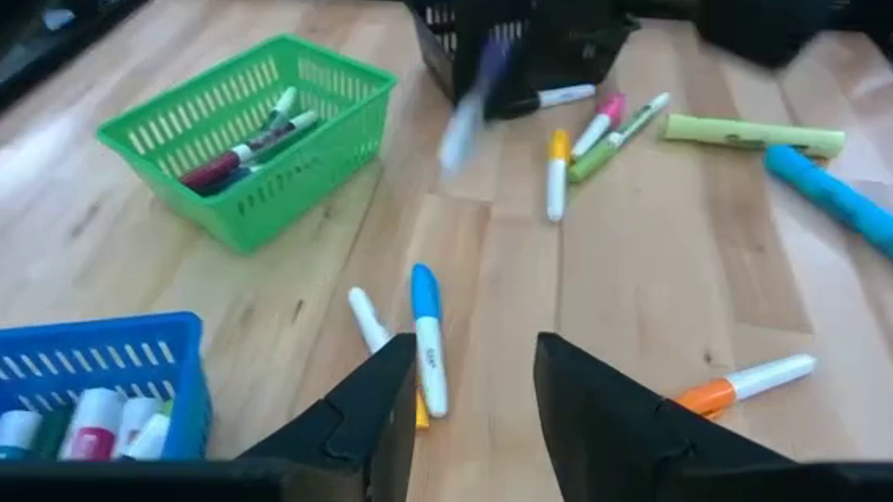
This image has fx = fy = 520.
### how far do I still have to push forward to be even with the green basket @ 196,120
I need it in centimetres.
25.9 centimetres

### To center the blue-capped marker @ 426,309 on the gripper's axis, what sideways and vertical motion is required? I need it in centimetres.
1.4 centimetres to the left, 5.6 centimetres down

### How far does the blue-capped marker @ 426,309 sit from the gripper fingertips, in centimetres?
16.0 centimetres

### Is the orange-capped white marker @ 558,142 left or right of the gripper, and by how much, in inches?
3.0 inches to the right

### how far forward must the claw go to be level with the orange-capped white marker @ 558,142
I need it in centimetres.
27.1 centimetres

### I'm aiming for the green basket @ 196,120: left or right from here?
left

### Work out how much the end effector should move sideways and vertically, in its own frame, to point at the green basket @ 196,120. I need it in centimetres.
16.8 centimetres to the left, 3.2 centimetres up

